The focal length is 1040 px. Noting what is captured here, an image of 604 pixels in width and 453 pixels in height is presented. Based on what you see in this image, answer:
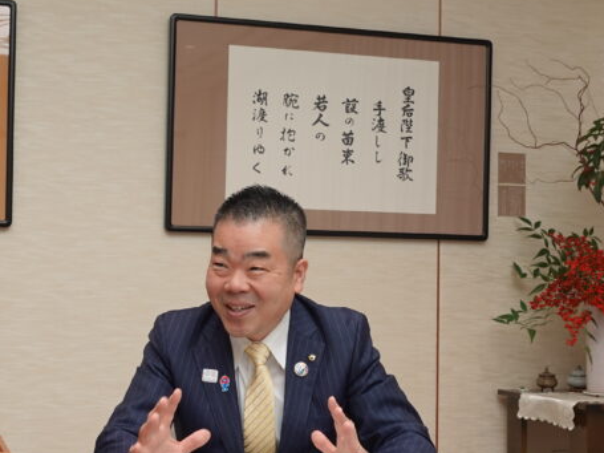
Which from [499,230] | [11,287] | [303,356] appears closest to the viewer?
[303,356]

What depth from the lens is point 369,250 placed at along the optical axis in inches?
156

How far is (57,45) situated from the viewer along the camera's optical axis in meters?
3.60

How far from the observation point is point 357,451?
182cm

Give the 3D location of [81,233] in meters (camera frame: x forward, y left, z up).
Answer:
(3.61, 0.78, -0.02)

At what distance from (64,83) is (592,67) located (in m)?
2.13

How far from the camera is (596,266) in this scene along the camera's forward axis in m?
3.76

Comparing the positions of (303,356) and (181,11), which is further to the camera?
(181,11)

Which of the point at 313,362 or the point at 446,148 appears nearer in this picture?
the point at 313,362

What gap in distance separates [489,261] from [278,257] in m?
2.02

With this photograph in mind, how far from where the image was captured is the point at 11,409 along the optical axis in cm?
351

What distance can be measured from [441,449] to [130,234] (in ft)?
4.77

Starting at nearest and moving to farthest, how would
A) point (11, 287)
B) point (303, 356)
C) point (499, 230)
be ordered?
point (303, 356) < point (11, 287) < point (499, 230)

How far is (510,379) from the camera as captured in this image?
412cm

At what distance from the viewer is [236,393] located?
2.27 metres

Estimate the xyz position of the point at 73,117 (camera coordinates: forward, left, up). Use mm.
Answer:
(3611, 804, 383)

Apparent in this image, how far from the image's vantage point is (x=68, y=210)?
359cm

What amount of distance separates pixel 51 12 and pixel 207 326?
173cm

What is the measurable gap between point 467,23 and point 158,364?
2348 millimetres

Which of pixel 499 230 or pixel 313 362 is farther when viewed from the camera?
pixel 499 230

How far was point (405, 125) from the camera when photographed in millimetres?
3996

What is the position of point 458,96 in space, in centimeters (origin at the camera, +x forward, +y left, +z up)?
(407, -60, 50)

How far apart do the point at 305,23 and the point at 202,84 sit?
0.48 metres
